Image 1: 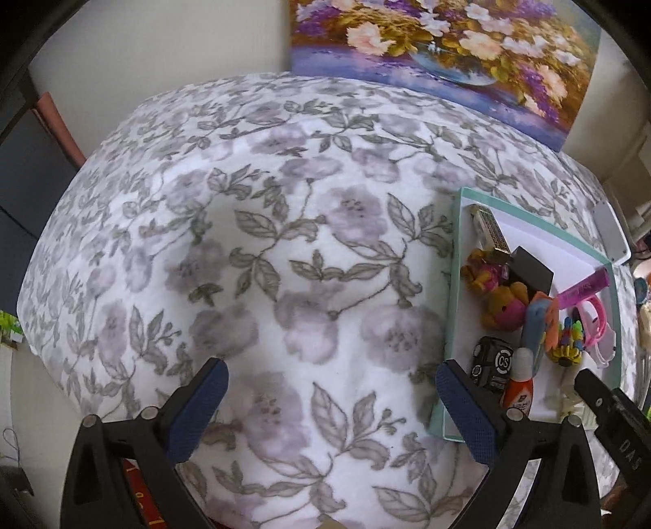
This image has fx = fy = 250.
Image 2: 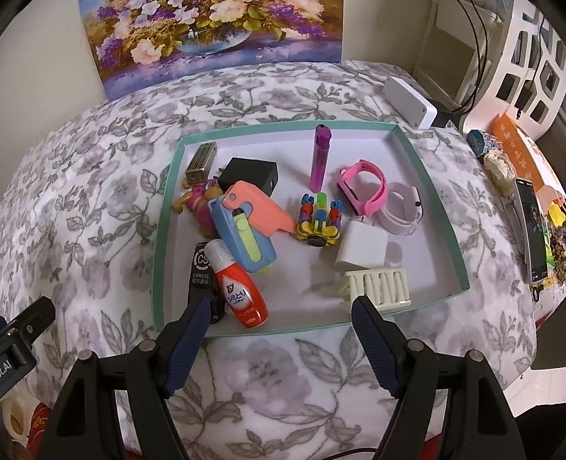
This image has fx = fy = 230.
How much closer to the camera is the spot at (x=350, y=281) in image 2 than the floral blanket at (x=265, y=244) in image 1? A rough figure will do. 7 centimeters
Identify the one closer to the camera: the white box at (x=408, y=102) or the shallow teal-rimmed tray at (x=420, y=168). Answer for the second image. the shallow teal-rimmed tray
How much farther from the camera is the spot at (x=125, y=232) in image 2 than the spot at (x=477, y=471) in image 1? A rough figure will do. 8 centimeters
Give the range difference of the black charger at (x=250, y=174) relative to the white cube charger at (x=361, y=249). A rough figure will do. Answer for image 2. 4 centimeters
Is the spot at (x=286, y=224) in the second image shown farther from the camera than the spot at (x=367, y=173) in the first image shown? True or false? false
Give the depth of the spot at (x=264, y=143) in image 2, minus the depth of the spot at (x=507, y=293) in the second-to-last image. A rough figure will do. 11 centimeters
